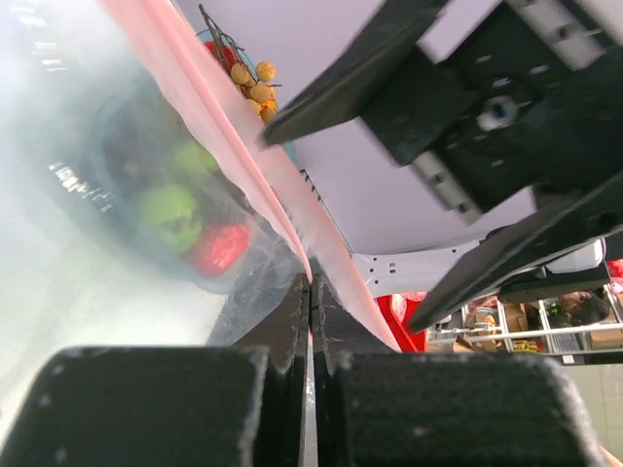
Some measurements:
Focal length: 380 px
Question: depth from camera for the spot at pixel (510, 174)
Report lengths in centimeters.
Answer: 19

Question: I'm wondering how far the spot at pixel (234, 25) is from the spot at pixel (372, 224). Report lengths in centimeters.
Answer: 51

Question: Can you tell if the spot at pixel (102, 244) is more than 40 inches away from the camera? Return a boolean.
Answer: false

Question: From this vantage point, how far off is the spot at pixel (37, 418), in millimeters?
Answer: 31

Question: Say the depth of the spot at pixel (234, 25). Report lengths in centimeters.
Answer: 66

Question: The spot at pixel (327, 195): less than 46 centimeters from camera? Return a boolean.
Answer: false

